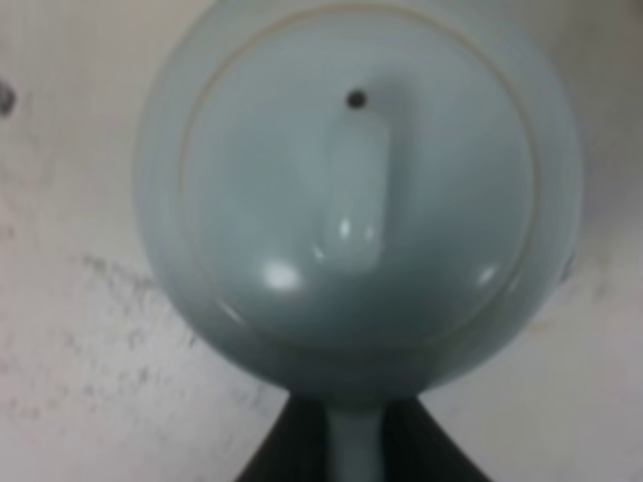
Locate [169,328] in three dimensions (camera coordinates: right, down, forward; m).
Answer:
(-0.047, 0.026, 0.190)

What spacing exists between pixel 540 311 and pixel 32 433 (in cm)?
16.7

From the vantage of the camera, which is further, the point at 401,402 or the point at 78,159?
the point at 78,159

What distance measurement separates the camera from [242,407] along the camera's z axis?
19.4cm

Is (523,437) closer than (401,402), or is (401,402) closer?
(401,402)

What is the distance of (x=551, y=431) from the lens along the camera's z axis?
19.0cm

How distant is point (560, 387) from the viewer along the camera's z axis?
187 mm

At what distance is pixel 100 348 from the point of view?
193mm

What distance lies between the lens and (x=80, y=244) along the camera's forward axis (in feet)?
0.609

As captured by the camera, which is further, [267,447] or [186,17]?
[186,17]

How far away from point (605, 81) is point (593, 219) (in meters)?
0.038

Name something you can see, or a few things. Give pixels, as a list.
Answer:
- handle [352,457]
- blue porcelain teapot [352,192]

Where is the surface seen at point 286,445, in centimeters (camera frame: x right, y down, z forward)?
(-0.5, 3.1, 9.3)

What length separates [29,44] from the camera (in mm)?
173

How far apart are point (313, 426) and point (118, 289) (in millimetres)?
109

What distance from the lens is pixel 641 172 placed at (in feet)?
0.560

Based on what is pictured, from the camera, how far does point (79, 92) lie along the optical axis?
0.175 metres

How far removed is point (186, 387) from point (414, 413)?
0.355ft
